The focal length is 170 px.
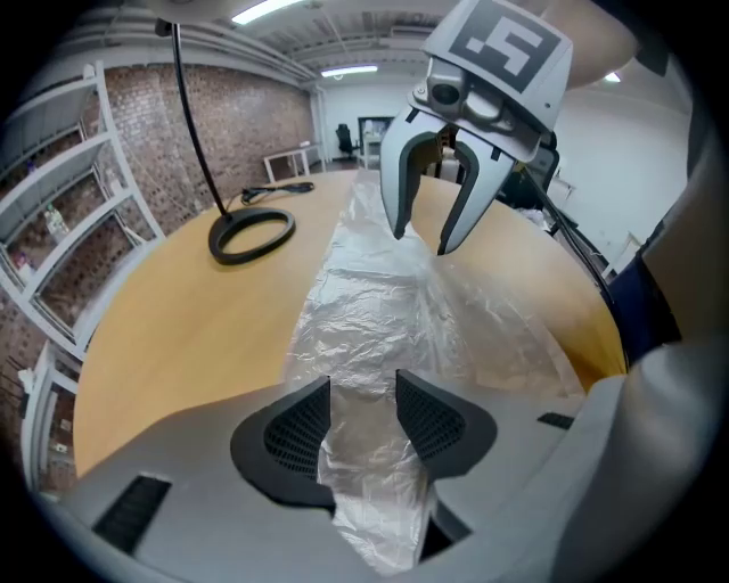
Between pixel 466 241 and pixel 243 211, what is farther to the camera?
pixel 243 211

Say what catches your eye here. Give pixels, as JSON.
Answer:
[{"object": "film", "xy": [376, 308]}]

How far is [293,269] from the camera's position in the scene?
0.189 m

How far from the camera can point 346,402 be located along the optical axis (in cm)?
10.2

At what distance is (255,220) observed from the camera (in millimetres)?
280

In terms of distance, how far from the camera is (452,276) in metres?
0.172

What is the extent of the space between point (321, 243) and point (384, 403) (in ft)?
0.637

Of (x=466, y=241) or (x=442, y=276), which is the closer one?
(x=442, y=276)

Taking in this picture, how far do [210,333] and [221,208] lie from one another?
0.267 metres

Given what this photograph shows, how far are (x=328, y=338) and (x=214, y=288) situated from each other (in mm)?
167

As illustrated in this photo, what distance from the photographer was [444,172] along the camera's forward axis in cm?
343.1

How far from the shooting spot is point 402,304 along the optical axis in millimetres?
151

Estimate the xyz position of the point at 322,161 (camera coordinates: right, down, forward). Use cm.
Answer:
(-96.7, -329.5, 374.7)

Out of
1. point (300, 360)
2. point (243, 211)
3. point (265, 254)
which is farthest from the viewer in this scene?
point (243, 211)

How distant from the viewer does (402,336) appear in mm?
132

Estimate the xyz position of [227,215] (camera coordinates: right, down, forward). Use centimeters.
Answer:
(-26.0, -14.4, 27.0)

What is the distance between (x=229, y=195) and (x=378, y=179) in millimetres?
2593

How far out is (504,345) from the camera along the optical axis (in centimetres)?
11.8
